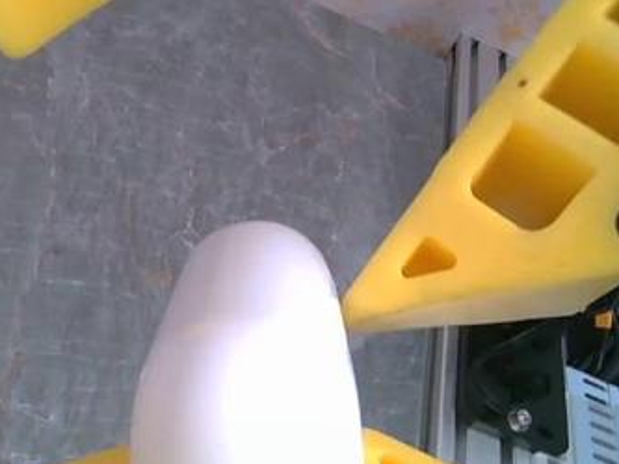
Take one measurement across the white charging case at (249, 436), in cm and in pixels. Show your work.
True size: about 2.0 cm
Edge pixels: (131, 436), (359, 436)
Size in the image = 359 - 131 = 228 px
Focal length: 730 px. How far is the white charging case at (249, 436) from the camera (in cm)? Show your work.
Depth = focal length * true size / size in the image = 730 * 2.0 / 228 = 6.4 cm
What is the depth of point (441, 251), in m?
0.089
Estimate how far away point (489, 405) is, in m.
0.430
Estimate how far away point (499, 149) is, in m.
0.088
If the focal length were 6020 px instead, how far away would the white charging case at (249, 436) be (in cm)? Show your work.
Depth = focal length * true size / size in the image = 6020 * 2.0 / 228 = 52.8 cm
